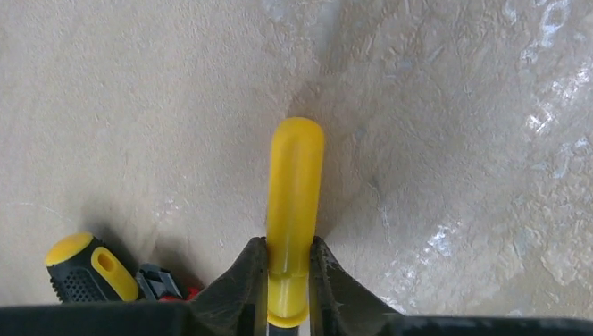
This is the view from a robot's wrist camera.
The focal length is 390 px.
**Question:** Give a pixel on a black-yellow screwdriver, and its distance along the optical axis in m.
**Answer:** (83, 263), 0.16 m

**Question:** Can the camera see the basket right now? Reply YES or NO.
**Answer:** NO

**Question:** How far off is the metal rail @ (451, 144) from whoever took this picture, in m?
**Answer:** no metal rail in this image

